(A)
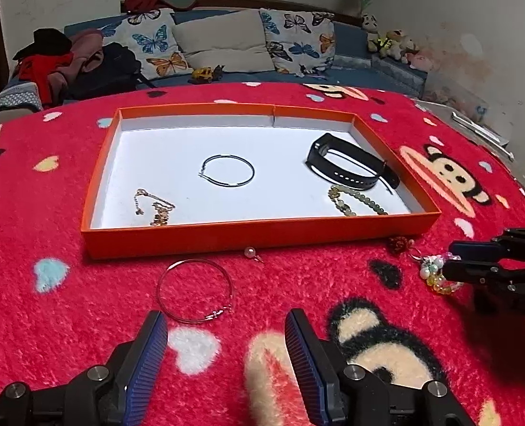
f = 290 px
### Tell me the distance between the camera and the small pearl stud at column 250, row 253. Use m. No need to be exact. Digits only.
0.21

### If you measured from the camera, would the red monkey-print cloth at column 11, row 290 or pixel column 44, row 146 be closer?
red monkey-print cloth at column 11, row 290

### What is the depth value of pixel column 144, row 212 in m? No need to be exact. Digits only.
0.22

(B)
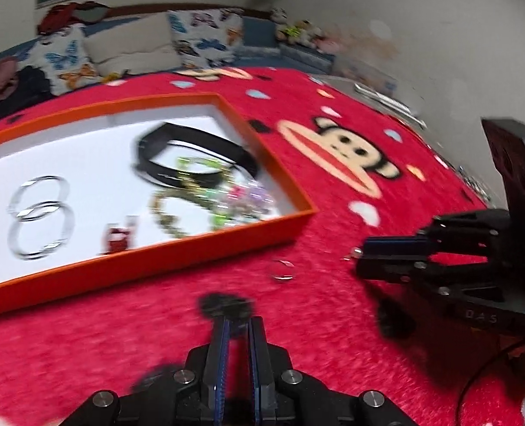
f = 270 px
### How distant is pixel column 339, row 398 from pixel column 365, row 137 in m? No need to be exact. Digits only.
0.37

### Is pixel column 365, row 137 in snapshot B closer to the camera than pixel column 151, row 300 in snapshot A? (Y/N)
N

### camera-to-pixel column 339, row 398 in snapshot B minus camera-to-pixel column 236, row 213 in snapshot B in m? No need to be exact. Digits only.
-0.12

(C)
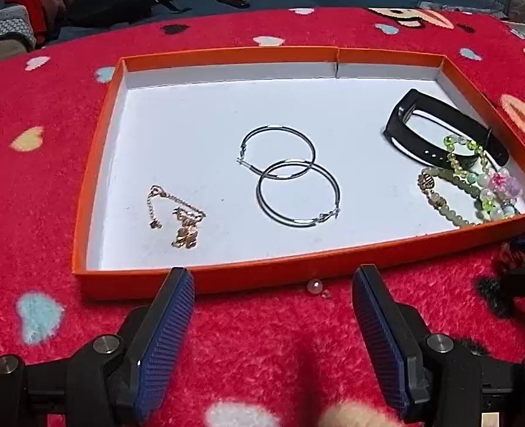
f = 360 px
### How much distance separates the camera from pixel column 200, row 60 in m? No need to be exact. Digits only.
0.27

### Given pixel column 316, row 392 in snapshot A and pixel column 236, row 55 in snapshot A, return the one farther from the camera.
pixel column 236, row 55 in snapshot A

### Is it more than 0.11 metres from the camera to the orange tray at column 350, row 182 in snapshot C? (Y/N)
Y

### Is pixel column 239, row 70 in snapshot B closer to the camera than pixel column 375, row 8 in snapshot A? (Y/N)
Y

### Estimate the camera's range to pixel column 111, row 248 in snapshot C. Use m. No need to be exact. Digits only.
0.19

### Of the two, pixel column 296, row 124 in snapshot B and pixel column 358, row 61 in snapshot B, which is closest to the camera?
pixel column 296, row 124 in snapshot B

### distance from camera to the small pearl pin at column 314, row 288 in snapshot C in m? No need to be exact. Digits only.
0.18

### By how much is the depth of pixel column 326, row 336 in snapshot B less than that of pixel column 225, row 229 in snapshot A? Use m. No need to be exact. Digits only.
0.04

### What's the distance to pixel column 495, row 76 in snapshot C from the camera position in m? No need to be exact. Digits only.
0.34

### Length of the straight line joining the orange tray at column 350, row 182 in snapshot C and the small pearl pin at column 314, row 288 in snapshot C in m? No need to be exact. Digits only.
0.08

